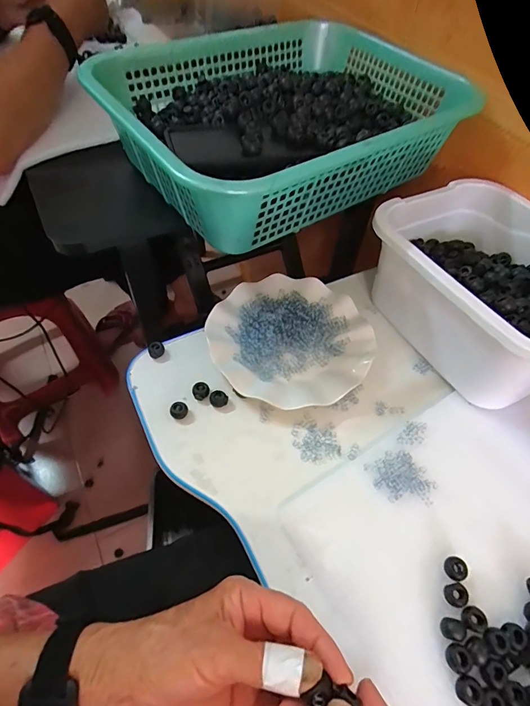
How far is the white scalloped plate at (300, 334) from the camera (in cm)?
46.0
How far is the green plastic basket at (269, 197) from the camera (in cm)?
46.5
